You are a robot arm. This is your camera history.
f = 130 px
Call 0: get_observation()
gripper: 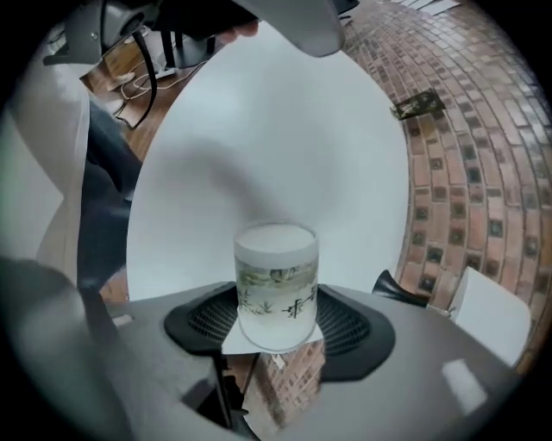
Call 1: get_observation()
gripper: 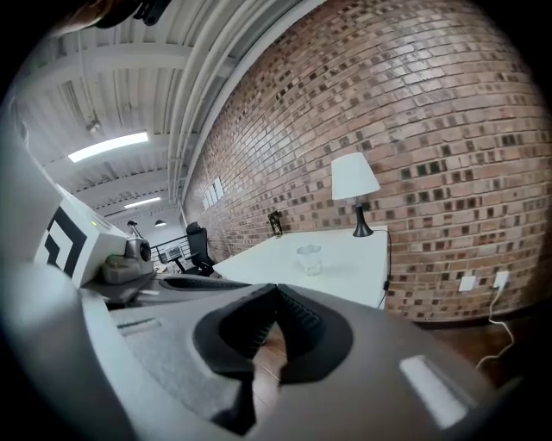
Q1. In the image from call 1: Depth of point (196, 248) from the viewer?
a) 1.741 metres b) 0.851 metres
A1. a) 1.741 metres

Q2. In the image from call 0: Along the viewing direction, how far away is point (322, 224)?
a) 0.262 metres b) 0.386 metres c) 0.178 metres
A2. c) 0.178 metres

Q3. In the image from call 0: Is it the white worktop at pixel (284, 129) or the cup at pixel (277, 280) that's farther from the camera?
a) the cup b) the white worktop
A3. b) the white worktop

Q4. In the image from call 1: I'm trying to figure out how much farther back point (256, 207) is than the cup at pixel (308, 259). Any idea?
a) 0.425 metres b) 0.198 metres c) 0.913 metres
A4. c) 0.913 metres

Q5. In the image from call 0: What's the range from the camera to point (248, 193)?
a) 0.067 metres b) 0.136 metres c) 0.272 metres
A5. b) 0.136 metres

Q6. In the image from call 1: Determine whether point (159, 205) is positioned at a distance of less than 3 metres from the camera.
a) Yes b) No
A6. b) No

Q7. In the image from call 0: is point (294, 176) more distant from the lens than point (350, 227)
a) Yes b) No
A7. b) No

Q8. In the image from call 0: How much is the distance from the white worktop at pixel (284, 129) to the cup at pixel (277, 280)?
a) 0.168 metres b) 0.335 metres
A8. a) 0.168 metres

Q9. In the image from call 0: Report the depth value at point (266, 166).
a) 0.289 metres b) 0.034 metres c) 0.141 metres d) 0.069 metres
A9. c) 0.141 metres

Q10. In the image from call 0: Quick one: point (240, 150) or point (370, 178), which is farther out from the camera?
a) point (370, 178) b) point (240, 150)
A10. a) point (370, 178)

